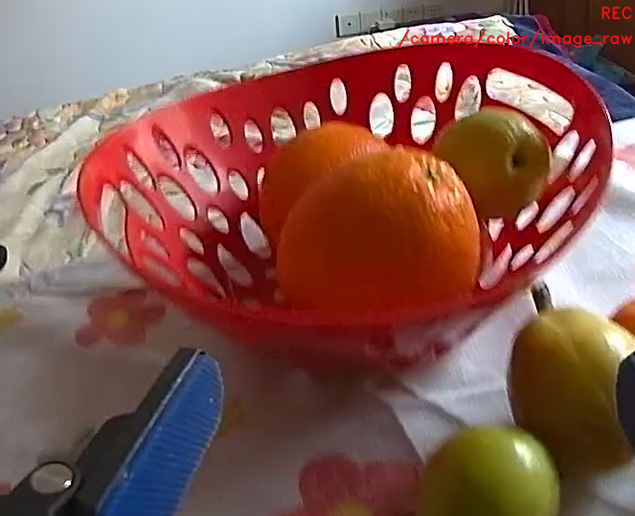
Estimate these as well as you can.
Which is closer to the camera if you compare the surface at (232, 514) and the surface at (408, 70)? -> surface at (232, 514)
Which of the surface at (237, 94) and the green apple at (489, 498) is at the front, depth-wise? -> green apple at (489, 498)
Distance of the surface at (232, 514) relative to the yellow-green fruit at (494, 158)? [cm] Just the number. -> 19.0
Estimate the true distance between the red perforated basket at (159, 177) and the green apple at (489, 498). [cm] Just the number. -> 22.4
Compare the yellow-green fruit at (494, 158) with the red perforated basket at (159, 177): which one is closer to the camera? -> yellow-green fruit
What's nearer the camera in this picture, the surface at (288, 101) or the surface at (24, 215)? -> surface at (288, 101)
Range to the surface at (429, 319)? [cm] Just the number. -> 17.9
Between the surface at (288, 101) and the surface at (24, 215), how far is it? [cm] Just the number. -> 73.3
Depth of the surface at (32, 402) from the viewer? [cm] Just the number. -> 27.9
